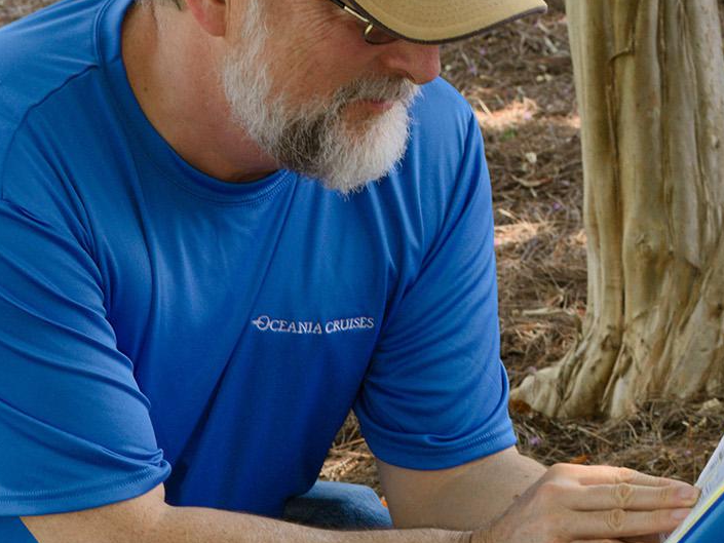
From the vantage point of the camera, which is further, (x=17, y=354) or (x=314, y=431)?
(x=314, y=431)

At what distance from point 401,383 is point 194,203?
498mm

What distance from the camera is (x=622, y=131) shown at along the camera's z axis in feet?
11.2

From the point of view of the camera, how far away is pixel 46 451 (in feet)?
6.24

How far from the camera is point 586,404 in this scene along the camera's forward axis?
375 centimetres

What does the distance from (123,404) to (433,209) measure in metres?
0.68

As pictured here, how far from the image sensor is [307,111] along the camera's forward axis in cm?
202

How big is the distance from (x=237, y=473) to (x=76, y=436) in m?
0.53

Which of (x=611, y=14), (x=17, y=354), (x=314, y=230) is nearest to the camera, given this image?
(x=17, y=354)

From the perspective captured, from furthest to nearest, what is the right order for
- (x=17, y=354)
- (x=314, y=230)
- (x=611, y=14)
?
(x=611, y=14) > (x=314, y=230) > (x=17, y=354)

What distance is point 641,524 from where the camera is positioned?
201cm

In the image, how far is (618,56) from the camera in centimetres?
334

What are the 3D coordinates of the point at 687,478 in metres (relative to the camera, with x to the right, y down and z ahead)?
(0.72, 0.46, 3.42)

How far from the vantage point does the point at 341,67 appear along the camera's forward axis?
6.66 ft

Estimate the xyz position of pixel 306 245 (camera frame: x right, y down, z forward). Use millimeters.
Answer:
(-87, -40, 2297)

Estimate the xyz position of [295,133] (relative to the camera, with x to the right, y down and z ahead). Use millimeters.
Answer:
(-93, -192, 2044)

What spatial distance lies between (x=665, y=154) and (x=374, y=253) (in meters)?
1.30

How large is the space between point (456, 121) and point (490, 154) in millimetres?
2667

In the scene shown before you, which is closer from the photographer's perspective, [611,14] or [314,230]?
[314,230]

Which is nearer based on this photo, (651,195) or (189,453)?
(189,453)

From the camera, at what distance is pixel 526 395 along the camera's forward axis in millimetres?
3821

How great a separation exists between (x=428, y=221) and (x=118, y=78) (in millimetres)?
570

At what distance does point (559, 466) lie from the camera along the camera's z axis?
210 centimetres
